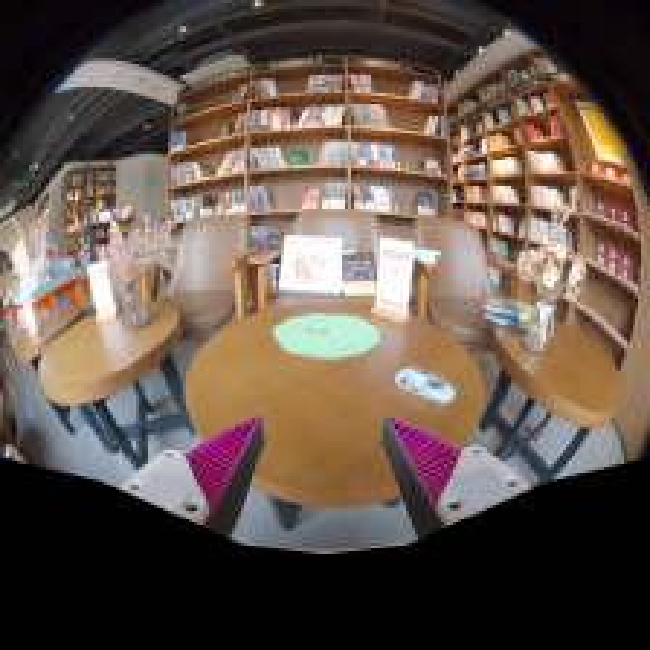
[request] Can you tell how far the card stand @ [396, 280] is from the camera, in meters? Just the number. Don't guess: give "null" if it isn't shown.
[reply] 0.66
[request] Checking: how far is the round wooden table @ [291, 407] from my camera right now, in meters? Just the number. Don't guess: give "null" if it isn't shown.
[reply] 0.38
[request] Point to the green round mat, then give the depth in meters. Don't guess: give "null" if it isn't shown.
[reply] [326, 338], 0.59 meters
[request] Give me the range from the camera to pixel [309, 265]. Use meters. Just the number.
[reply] 1.22
